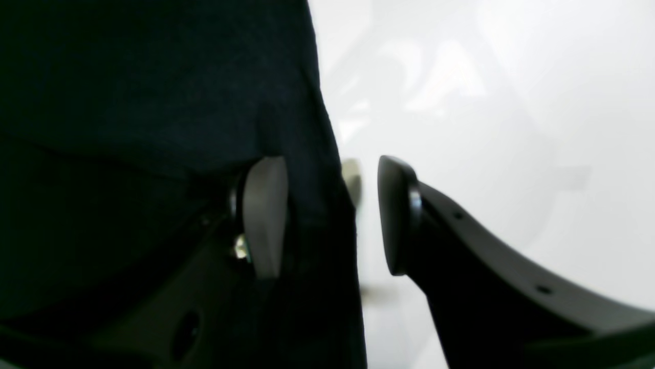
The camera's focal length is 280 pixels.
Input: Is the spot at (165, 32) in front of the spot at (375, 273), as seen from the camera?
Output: Yes.
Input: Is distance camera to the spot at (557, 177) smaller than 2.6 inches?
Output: No.
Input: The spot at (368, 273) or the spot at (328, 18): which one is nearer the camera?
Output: That's the spot at (328, 18).
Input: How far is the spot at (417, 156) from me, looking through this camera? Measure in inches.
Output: Roughly 5.6 inches.
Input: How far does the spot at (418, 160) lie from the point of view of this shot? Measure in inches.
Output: I'd say 5.7 inches.
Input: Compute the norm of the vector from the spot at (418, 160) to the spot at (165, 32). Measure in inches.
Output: roughly 5.0 inches
